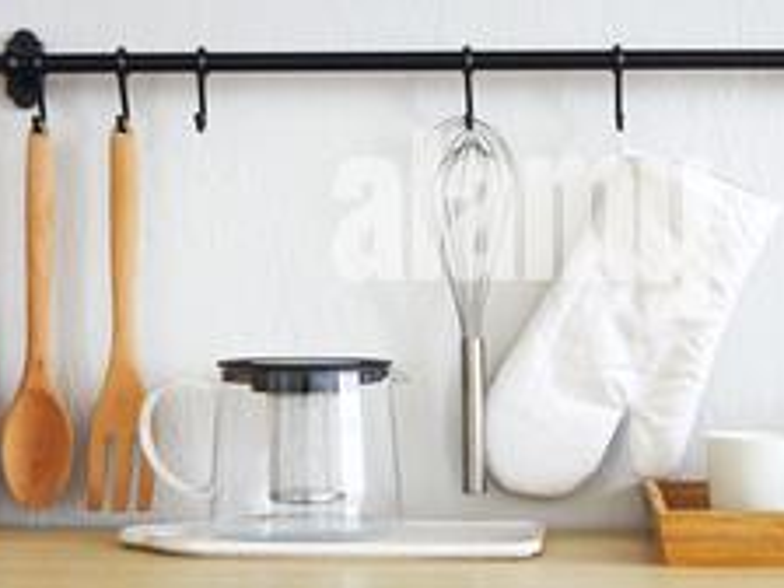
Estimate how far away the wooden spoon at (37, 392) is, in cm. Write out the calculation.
Edge pixels: (37, 121), (37, 510)
True size across the line of sight ≈ 29.7 cm
Size in pixels = 510 - 121 = 389 px
Focal length ≈ 1540 px
Depth = focal length · true size / size in pixels = 1540 · 29.7 / 389 = 117.6 cm
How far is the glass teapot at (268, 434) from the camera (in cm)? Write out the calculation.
Edge pixels: (137, 440), (395, 440)
True size across the line of sight ≈ 18.7 cm
Size in pixels = 395 - 137 = 258 px
Depth = focal length · true size / size in pixels = 1540 · 18.7 / 258 = 111.6 cm
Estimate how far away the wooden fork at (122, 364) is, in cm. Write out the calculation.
Edge pixels: (110, 133), (122, 510)
True size across the line of sight ≈ 28.8 cm
Size in pixels = √((122 - 110)² + (510 - 133)²) = 377 px
Depth = focal length · true size / size in pixels = 1540 · 28.8 / 377 = 117.6 cm
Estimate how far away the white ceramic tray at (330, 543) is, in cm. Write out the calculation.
Edge pixels: (119, 540), (544, 540)
True size across the line of sight ≈ 29.6 cm
Size in pixels = 544 - 119 = 425 px
Depth = focal length · true size / size in pixels = 1540 · 29.6 / 425 = 107.3 cm
